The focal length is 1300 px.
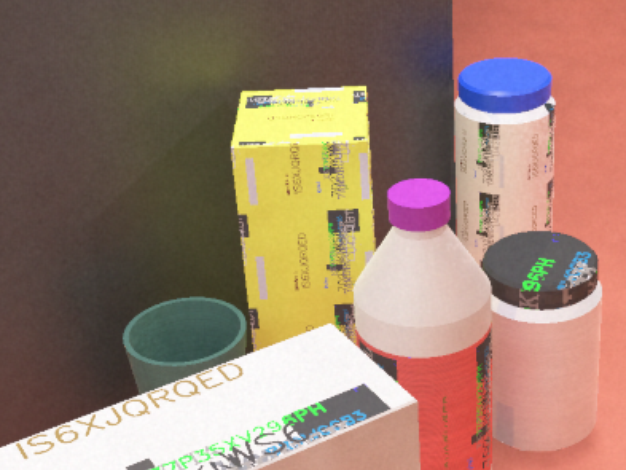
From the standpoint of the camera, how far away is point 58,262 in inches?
27.54

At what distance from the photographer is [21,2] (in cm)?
63.3

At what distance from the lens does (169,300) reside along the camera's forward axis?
756mm

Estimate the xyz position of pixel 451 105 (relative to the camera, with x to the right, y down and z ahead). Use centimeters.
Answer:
(9.1, -8.5, 84.8)

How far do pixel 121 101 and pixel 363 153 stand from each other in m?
0.132

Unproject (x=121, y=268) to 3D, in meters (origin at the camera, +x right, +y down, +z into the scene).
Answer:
(-0.105, 0.018, 0.727)

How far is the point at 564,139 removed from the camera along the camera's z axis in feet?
3.492

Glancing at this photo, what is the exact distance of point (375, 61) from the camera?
0.787 meters

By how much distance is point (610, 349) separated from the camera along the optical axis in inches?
31.58

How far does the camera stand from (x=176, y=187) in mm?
729

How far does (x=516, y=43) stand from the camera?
125.4 centimetres

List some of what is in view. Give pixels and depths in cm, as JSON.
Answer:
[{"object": "jar", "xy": [504, 152], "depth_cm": 81.0}, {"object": "box", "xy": [303, 207], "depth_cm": 67.8}, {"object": "bottle", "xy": [434, 343], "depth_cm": 62.3}]

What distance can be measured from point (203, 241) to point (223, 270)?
2.7 centimetres
